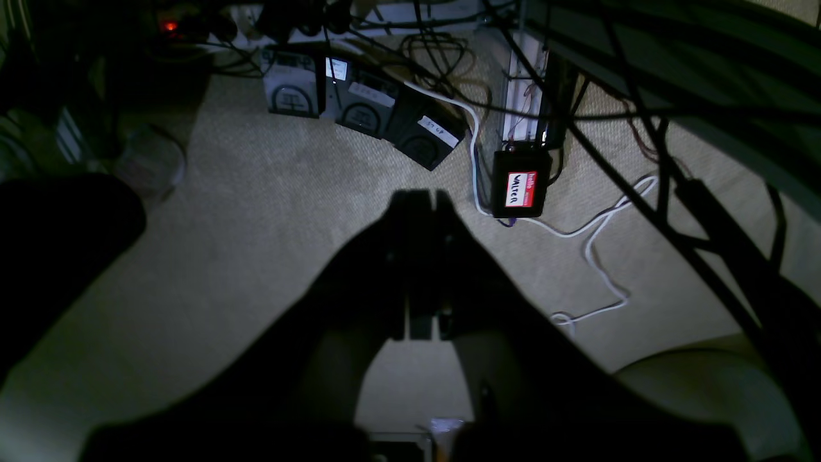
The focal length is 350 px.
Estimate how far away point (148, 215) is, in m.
0.68
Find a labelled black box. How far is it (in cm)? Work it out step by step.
Location: (521, 186)
Opposite edges: (518, 216), (523, 143)
Span in pixels = √((523 - 518)² + (216 - 143)²) = 73 px
Physical span ≈ 12.3 cm
Depth = focal length · physical span / span in pixels = 350 · 12.3 / 73 = 59.0 cm
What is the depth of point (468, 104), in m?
0.55
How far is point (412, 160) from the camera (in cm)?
57.4
